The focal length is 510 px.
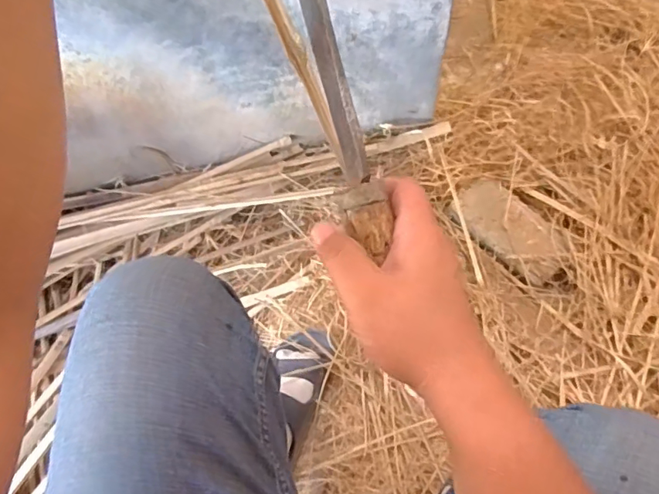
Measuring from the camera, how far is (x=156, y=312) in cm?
41.9

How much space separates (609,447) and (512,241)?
0.544 meters

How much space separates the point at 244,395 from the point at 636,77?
90.4cm

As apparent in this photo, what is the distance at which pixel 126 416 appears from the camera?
1.280 feet

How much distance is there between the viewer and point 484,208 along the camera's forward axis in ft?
2.950

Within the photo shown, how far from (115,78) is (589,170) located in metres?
0.795

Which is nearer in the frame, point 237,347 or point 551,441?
point 551,441

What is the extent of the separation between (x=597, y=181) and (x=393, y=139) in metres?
0.359

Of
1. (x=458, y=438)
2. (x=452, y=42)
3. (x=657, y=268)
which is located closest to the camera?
(x=458, y=438)

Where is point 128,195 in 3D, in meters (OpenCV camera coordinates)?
(-0.379, -0.097, 0.972)

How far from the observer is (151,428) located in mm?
392

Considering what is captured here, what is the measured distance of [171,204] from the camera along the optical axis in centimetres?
91.4

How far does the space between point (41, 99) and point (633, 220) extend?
87.5cm

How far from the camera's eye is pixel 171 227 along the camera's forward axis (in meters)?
0.960

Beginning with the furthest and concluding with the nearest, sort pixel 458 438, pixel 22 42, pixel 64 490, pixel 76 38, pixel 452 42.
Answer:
pixel 452 42
pixel 76 38
pixel 64 490
pixel 458 438
pixel 22 42

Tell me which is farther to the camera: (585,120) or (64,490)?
(585,120)

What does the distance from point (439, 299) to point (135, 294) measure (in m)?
0.263

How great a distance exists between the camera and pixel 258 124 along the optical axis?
93.0 centimetres

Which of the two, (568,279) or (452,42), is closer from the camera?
(568,279)

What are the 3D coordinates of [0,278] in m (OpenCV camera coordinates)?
(-0.105, 0.010, 0.164)

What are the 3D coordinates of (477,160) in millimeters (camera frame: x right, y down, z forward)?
(267, -155, 926)

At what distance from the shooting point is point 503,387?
0.275 m

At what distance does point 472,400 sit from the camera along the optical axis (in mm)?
270
